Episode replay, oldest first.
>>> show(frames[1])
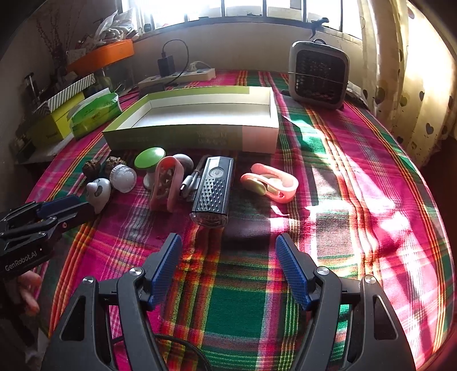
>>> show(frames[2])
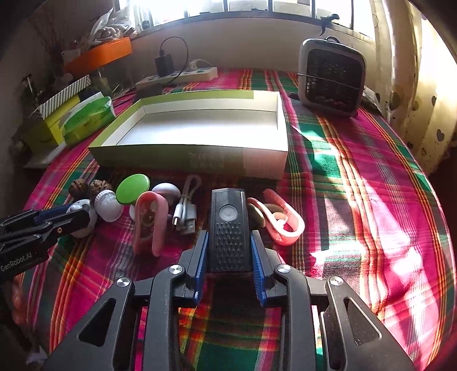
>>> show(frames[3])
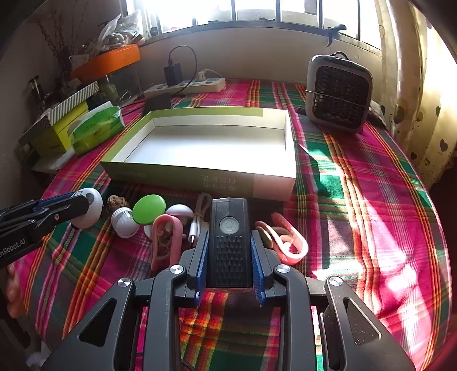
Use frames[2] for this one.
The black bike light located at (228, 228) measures 1.0 in across.
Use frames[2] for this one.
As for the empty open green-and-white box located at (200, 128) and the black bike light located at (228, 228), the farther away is the empty open green-and-white box.
